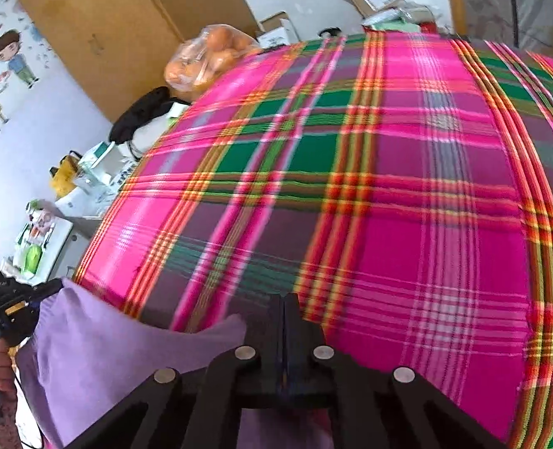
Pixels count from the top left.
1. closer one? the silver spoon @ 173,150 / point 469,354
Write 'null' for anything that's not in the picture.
null
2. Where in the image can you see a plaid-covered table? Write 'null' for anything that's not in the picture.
412,199
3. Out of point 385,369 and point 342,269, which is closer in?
Point 385,369 is the nearer one.
